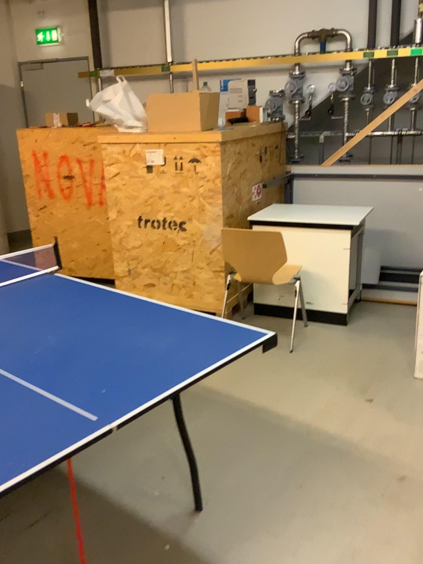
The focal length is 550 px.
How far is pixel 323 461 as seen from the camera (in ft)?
8.05

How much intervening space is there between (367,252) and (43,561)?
11.8 feet

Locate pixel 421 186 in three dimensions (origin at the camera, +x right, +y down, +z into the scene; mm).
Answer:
(1776, -813, 4599)

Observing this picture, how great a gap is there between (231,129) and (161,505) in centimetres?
274

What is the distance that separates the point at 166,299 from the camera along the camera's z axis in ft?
13.9

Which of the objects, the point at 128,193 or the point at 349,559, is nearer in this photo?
the point at 349,559

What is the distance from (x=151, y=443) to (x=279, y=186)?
272cm

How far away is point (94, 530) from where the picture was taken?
2.08 m

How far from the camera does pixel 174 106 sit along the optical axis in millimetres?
3844

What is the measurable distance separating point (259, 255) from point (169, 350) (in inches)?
66.6

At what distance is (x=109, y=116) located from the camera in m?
3.91

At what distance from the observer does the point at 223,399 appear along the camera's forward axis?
3.01 meters

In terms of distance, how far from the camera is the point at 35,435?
139cm

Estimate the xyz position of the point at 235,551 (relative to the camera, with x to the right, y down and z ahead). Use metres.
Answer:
(0.09, 0.97, 1.98)

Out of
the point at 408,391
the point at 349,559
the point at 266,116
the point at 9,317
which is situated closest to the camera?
the point at 349,559

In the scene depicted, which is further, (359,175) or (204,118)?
(359,175)

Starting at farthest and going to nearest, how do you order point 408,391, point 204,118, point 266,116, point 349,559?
point 266,116 → point 204,118 → point 408,391 → point 349,559

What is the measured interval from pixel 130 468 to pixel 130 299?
2.52 feet

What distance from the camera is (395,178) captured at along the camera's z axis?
4.69m

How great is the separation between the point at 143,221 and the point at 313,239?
1269 mm

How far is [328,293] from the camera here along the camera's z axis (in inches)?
152

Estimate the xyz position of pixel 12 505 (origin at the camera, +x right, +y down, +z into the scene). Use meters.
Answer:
(-0.82, 0.91, 2.25)
